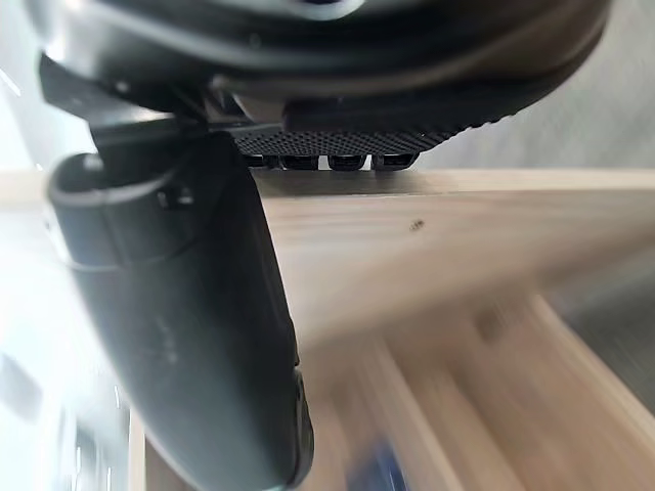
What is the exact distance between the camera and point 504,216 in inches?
7.25

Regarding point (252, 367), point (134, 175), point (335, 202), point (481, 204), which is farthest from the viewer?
point (481, 204)

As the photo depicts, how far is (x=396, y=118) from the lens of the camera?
5.6 centimetres

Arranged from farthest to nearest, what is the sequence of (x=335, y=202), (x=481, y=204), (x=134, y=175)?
(x=481, y=204) → (x=335, y=202) → (x=134, y=175)

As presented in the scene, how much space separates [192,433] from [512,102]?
95 millimetres

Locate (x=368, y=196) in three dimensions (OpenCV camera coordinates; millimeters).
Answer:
(14, -21, 125)

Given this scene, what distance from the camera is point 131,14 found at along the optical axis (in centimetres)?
3.8

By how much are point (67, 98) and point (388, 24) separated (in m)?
0.050

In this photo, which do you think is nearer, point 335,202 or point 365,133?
point 365,133

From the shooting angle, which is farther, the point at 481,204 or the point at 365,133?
the point at 481,204

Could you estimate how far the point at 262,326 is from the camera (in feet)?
0.225

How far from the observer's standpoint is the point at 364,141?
3.22 inches

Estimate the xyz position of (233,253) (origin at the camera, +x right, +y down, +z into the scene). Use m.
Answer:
(-0.019, 0.001, 0.060)

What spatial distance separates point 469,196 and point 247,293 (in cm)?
12.5

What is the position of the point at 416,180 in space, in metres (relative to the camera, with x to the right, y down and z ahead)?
(0.036, -0.029, 0.134)

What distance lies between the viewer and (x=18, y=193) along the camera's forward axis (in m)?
0.107

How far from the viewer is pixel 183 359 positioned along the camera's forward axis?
0.061 m

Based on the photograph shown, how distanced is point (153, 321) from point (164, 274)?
0.033 feet

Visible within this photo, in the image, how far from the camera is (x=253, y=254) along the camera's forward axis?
0.212 feet

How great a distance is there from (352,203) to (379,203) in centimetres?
1.3

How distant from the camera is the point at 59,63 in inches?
1.80

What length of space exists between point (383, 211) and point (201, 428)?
105 millimetres

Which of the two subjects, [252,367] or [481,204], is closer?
[252,367]
